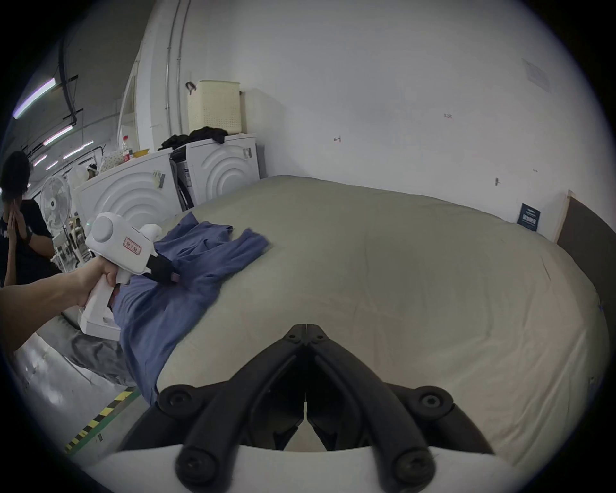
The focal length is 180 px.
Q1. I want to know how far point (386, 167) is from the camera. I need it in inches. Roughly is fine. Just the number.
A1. 36

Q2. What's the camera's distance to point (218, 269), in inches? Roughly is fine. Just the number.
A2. 14

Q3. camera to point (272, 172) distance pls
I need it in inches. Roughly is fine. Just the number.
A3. 54

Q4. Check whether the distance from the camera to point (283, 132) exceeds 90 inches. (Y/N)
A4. N

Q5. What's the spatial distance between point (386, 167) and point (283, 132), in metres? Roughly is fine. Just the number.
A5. 0.76

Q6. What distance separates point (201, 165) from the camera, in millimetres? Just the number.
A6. 862

